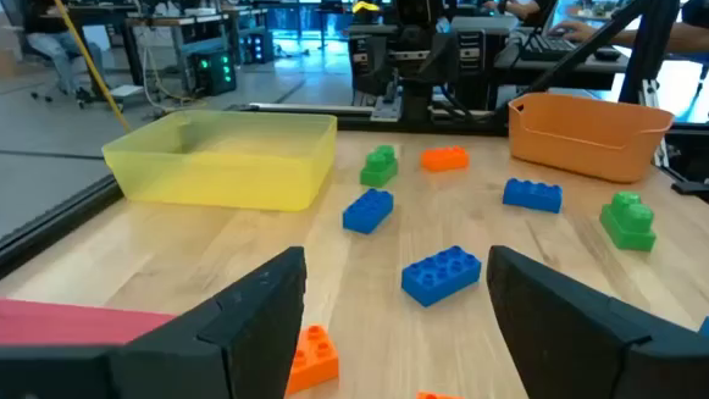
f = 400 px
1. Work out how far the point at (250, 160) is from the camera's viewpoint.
Roughly 43.3 centimeters from the viewpoint.
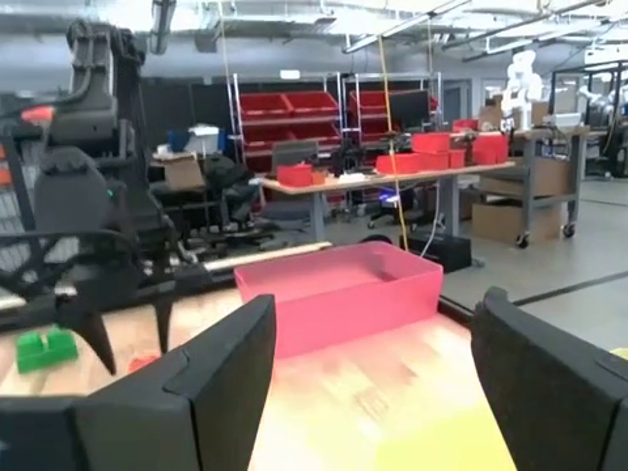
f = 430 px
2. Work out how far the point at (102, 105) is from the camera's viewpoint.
Roughly 44.4 centimeters from the viewpoint.
